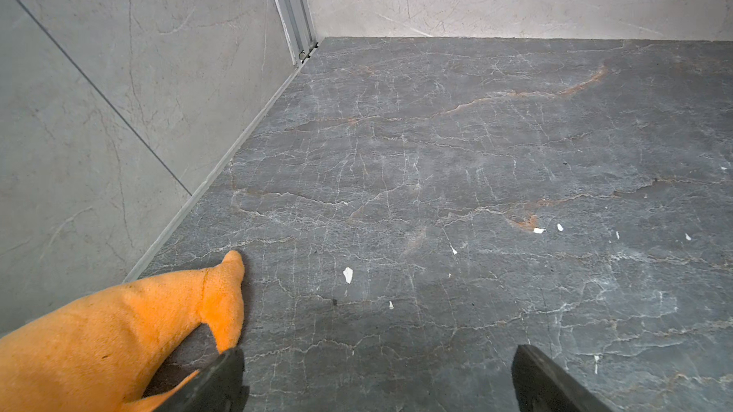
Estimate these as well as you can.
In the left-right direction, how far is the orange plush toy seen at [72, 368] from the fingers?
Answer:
From here, 12.1 cm to the left.
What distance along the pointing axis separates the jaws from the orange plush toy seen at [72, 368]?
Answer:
Looks like 0.9 cm.
